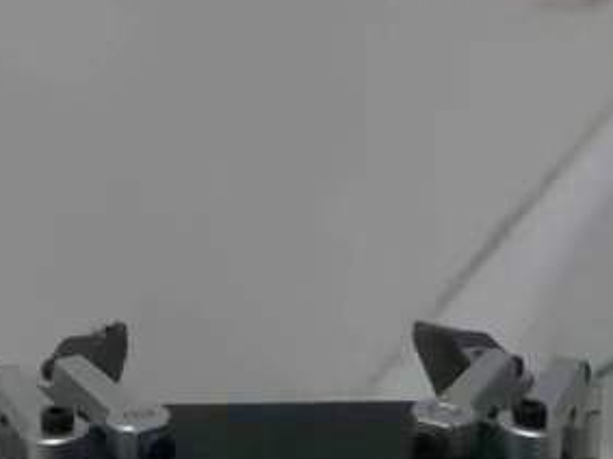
Q: Estimate how far from the lens the surface at [98, 167] is. Answer in inches. Say it as you would aloud.
A: twenty-four inches
Q: What's the distance from my viewpoint to the surface at [386, 18] (inches)? Say it as you would aloud.
A: twenty-four inches
Q: Quick check: how far is the surface at [284, 358] from the surface at [189, 221] (inches)? Say it as you would aloud.
A: six inches
Q: Estimate the camera's range to the surface at [382, 141]. Answer in inches. Say it as you would aloud.
A: twenty-five inches
Q: How far is the surface at [384, 55] away from the surface at [98, 167] (inches)? Say it as you would aloud.
A: eleven inches
Q: Is the surface at [44, 351] nearer than 40 inches to the camera or not?
A: yes
Q: Q: distance between the surface at [386, 18] and the surface at [44, 351] (inches)? Say it as you would aloud.
A: seventeen inches
